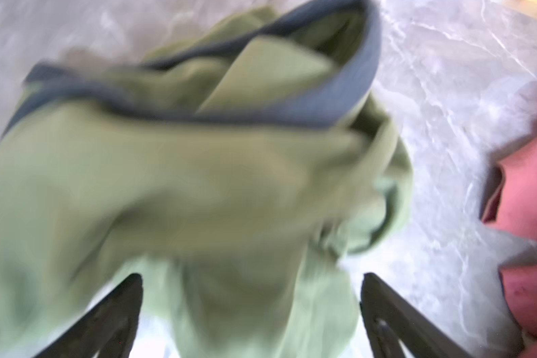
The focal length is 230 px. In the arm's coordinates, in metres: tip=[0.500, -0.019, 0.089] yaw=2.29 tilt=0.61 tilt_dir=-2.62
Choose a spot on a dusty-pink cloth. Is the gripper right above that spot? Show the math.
Dusty-pink cloth: pixel (515, 202)
Where the gripper would land: (234, 245)
Gap right in the image ≈ 0.239 m
Gap up in the image ≈ 0.029 m
Image right, in the arm's axes = (cos(yaw), sin(yaw)) = (cos(2.29), sin(2.29)) = (-0.659, 0.752)
Image up, in the arm's axes = (-sin(yaw), cos(yaw)) = (-0.752, -0.659)
Move = gap right · image right + gap up · image up = 0.239 · (-0.659, 0.752) + 0.029 · (-0.752, -0.659) = (-0.179, 0.161) m
Target = tip + move = (0.500, -0.019) + (-0.179, 0.161) = (0.321, 0.142) m
Length of the move = √((-0.179)² + 0.161²) = 0.241 m
Lined up (within 0.02 m)? 0.241 ≥ 0.02, so no
